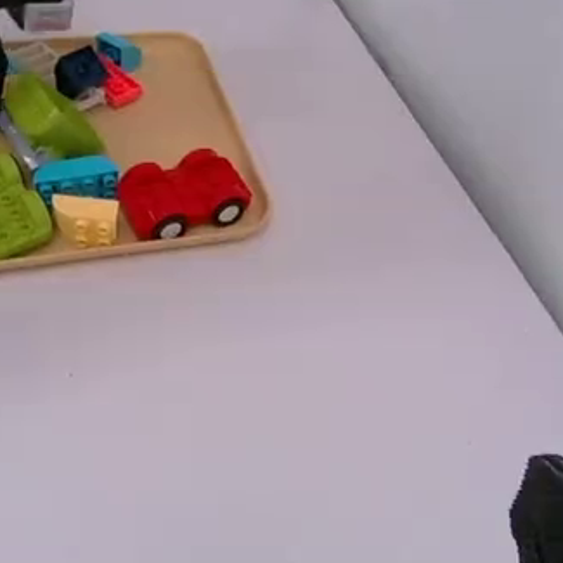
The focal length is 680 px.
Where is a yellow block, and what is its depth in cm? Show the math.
Position in the image: (84, 219)
Edges: (55, 219), (116, 225)
Span in pixels = sqrt((116 - 55)^2 + (225 - 219)^2) = 61 px
True span: about 4.4 cm
Depth = focal length * true span / span in pixels = 680 * 4.4 / 61 = 49.0 cm
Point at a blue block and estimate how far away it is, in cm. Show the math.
Position in the image: (115, 49)
Edges: (99, 35), (140, 65)
Span in pixels = sqrt((140 - 99)^2 + (65 - 35)^2) = 51 px
True span: about 4.5 cm
Depth = focal length * true span / span in pixels = 680 * 4.5 / 51 = 60.0 cm
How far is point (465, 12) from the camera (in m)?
0.59
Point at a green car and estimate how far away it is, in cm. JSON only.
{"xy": [4, 219], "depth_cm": 48.0}
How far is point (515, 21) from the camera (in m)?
0.53
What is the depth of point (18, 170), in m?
0.51
